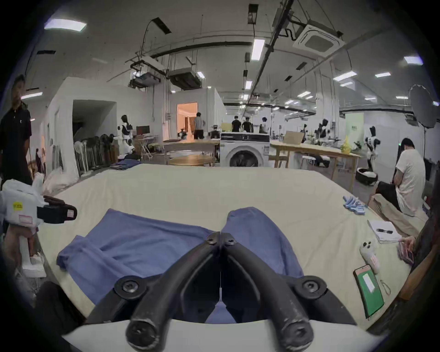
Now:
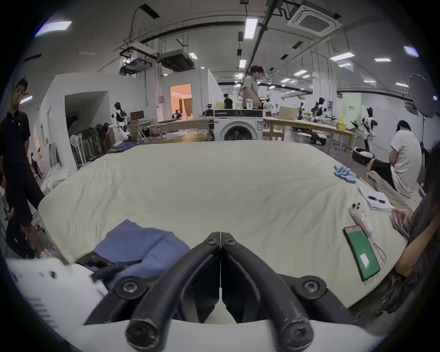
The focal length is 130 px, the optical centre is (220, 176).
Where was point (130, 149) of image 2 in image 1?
[133, 168]
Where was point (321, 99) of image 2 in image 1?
[324, 121]
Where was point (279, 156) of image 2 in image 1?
[288, 187]
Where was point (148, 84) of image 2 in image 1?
[156, 100]
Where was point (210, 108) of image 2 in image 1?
[215, 129]
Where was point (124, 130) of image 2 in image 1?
[129, 143]
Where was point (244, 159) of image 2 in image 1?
[252, 192]
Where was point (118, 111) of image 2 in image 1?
[124, 124]
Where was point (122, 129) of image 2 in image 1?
[127, 143]
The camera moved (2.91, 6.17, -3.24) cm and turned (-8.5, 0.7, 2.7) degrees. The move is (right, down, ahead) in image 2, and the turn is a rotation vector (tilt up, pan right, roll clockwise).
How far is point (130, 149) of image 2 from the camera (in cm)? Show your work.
In image 1: (133, 168)
Lens distortion: too large to triangulate
Depth by eye: about 100.9 cm
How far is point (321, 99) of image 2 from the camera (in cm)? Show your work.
In image 1: (324, 121)
Lens distortion: too large to triangulate
Depth by eye: about 272.5 cm
